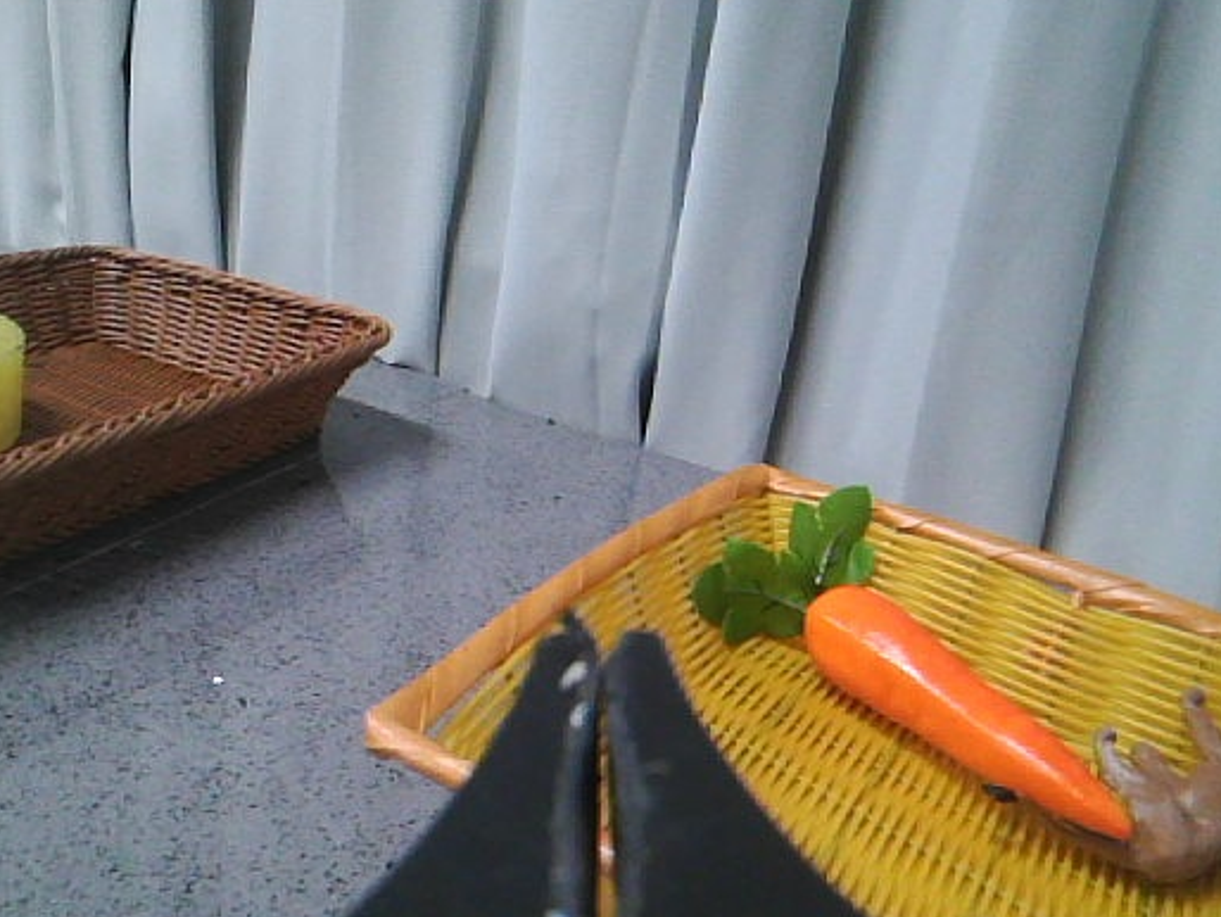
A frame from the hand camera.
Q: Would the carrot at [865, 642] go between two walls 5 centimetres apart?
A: yep
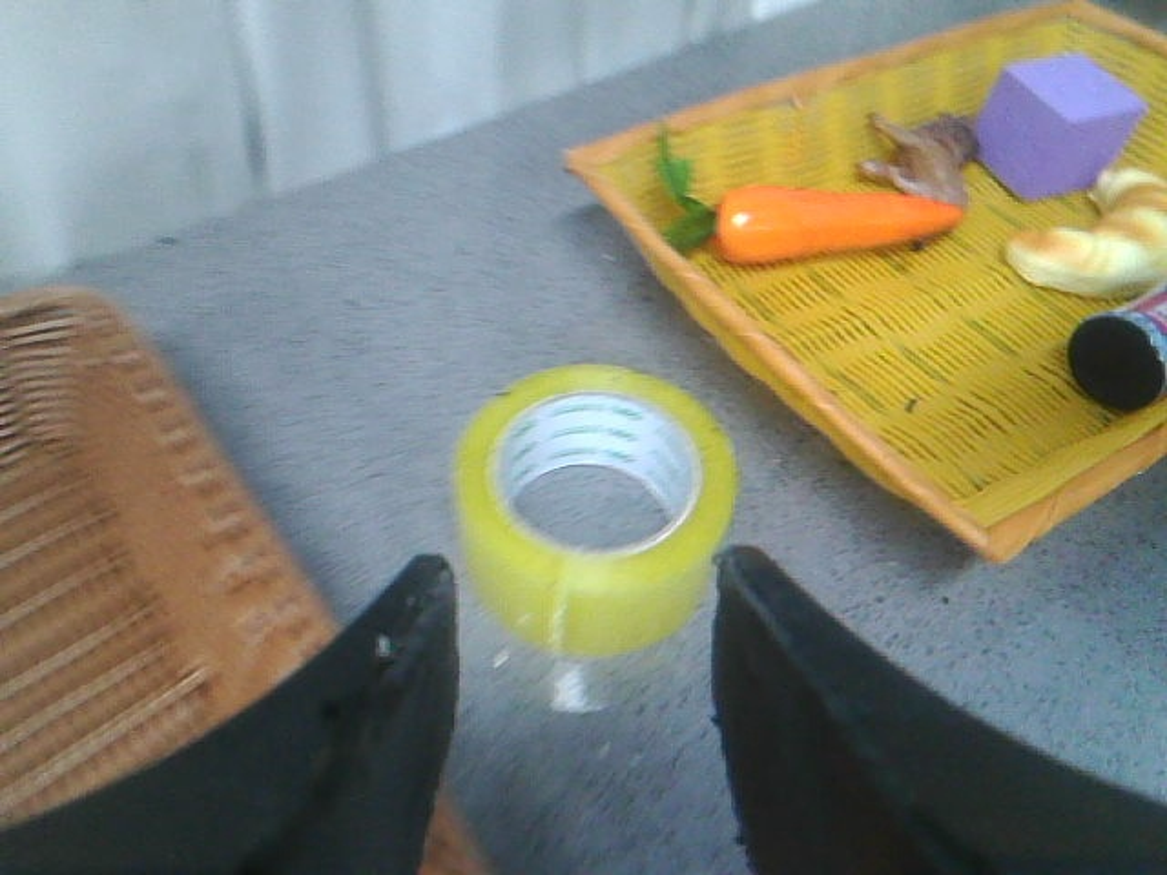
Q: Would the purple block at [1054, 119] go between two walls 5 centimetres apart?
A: nope
